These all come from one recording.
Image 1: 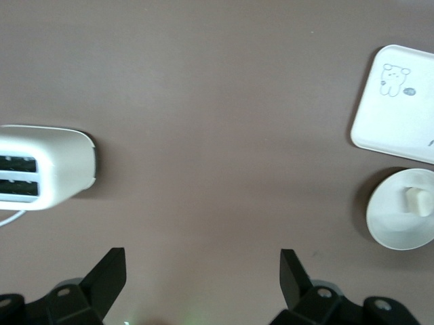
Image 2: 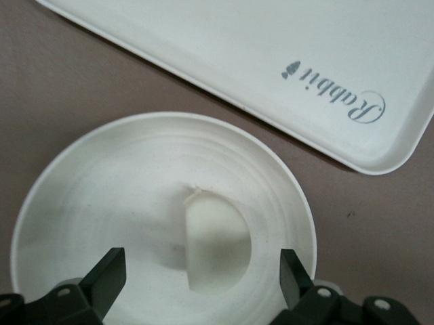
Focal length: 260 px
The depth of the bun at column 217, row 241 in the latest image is 6.7 in.
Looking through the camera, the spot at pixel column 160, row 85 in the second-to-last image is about 22.1 in away.
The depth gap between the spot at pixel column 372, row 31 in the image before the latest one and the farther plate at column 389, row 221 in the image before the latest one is 3.3 in.
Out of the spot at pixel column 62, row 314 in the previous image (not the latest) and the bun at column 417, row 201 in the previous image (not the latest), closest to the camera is the spot at pixel column 62, row 314 in the previous image (not the latest).
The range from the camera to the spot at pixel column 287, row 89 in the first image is 22.3 in.
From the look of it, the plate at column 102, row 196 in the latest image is 7.0 in from the camera.
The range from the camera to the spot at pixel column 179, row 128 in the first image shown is 22.9 in.
